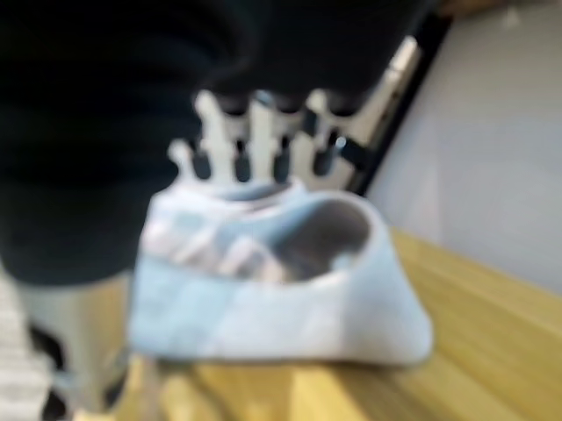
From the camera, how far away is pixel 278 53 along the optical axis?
0.222 ft

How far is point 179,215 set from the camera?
0.201m

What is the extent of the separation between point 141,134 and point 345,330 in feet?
0.494

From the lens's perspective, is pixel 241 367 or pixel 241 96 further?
pixel 241 367

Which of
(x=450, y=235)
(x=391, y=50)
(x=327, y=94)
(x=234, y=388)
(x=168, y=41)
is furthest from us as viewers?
(x=450, y=235)

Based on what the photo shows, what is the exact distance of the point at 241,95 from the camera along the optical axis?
8.5 centimetres

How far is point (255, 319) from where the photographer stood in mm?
155

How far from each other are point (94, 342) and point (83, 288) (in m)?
0.017

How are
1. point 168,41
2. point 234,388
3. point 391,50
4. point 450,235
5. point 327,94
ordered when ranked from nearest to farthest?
point 168,41, point 391,50, point 327,94, point 234,388, point 450,235

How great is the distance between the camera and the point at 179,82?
0.167 feet

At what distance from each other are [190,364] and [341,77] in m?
0.153

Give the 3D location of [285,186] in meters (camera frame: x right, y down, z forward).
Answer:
(0.016, -0.034, 0.252)

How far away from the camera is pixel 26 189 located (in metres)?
0.048

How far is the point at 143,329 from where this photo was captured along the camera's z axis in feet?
0.479

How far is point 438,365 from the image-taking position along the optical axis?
0.549ft

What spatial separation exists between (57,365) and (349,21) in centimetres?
10.7

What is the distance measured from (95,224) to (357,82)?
0.251 ft

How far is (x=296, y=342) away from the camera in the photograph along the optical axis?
0.157 meters

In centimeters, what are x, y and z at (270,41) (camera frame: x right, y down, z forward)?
(0.1, -4.2, 6.4)

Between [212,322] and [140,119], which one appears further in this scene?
[212,322]

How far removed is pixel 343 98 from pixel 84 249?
0.094 metres

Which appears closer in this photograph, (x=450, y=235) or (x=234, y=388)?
(x=234, y=388)

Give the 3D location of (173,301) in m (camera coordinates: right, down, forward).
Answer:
(-0.051, 0.042, 0.151)
